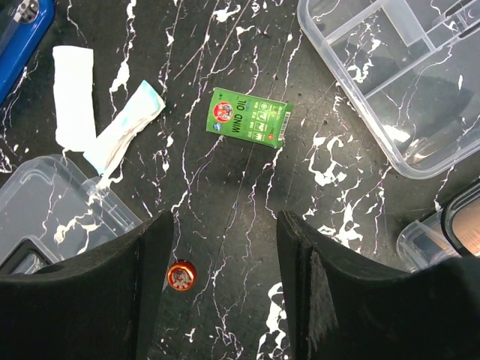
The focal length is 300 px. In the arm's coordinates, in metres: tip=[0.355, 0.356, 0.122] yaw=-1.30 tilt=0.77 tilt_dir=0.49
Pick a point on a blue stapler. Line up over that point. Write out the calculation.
Blue stapler: pixel (25, 19)
Where the gripper would land: (252, 187)
Gap right in the image ≈ -0.190 m
Gap up in the image ≈ 0.139 m
Image right, in the arm's axes = (cos(yaw), sin(yaw)) = (cos(-1.30), sin(-1.30)) = (0.267, -0.964)
Image up, in the arm's axes = (-sin(yaw), cos(yaw)) = (0.964, 0.267)
Move = gap right * image right + gap up * image up = -0.190 * (0.267, -0.964) + 0.139 * (0.964, 0.267) = (0.083, 0.220) m
Goal = tip + move = (0.355, 0.356) + (0.083, 0.220) = (0.438, 0.576) m
Distance to move = sqrt(0.083^2 + 0.220^2) = 0.235 m
Lined up before the move (within 0.02 m)? 0.235 >= 0.02, so no
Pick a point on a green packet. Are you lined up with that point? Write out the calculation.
Green packet: pixel (253, 119)
Where the gripper would land: (252, 187)
Gap right in the image ≈ 0.004 m
Gap up in the image ≈ 0.054 m
Image right, in the arm's axes = (cos(yaw), sin(yaw)) = (cos(-1.30), sin(-1.30)) = (0.267, -0.964)
Image up, in the arm's axes = (-sin(yaw), cos(yaw)) = (0.964, 0.267)
Move = gap right * image right + gap up * image up = 0.004 * (0.267, -0.964) + 0.054 * (0.964, 0.267) = (0.053, 0.011) m
Goal = tip + move = (0.355, 0.356) + (0.053, 0.011) = (0.408, 0.367) m
Distance to move = sqrt(0.053^2 + 0.011^2) = 0.054 m
Lined up (within 0.02 m)? 0.054 >= 0.02, so no
